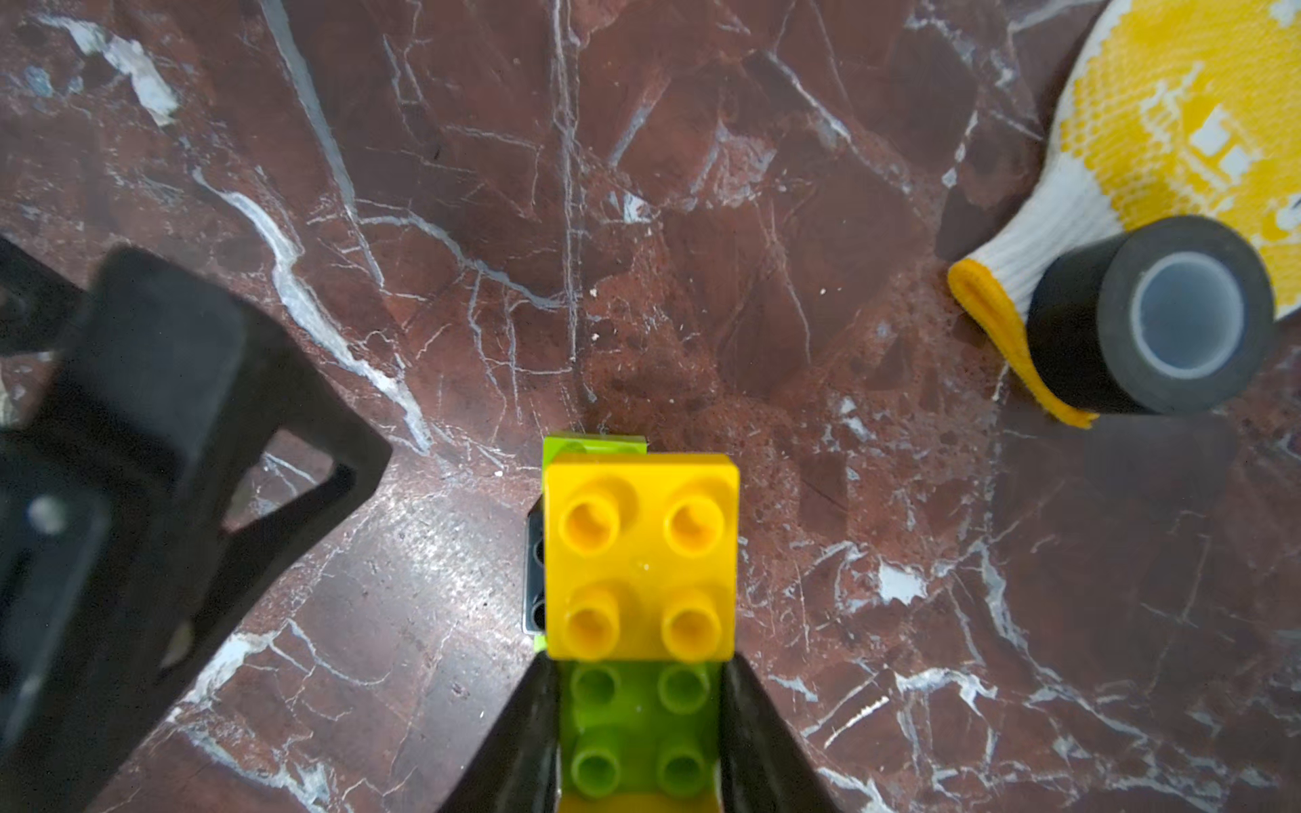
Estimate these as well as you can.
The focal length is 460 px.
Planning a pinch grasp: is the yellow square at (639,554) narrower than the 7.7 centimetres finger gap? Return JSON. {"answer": true}
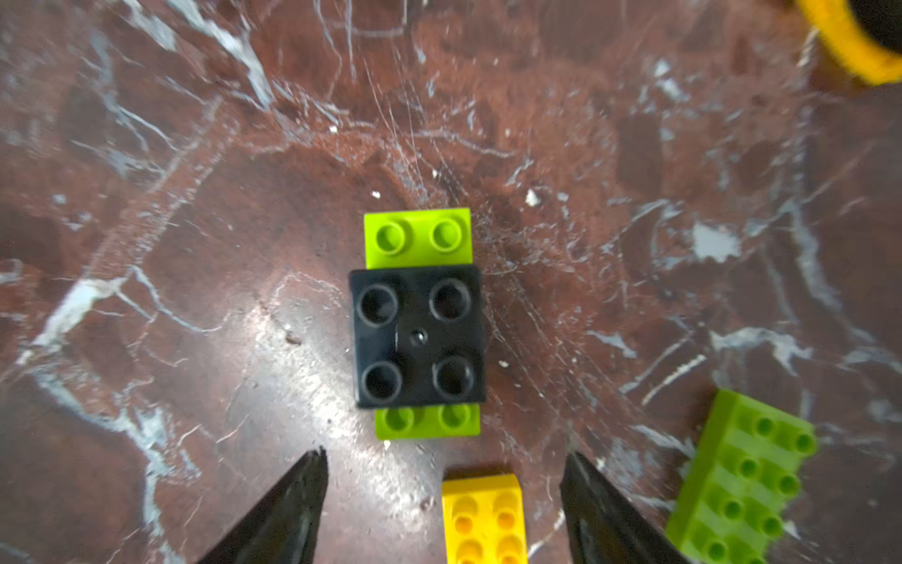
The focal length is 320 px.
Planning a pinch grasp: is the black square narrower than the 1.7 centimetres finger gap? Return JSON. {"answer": false}
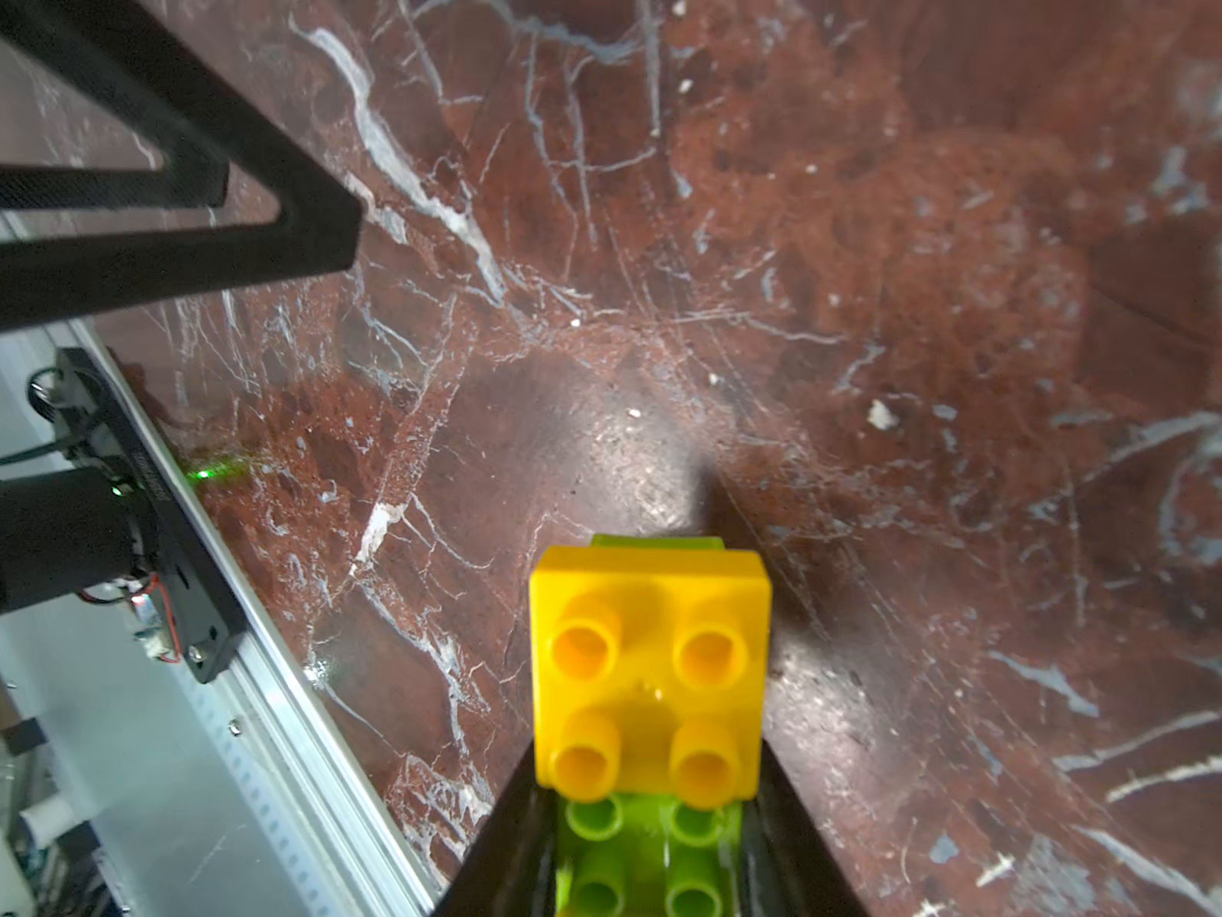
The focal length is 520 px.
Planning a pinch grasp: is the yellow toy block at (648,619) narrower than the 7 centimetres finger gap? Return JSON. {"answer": true}
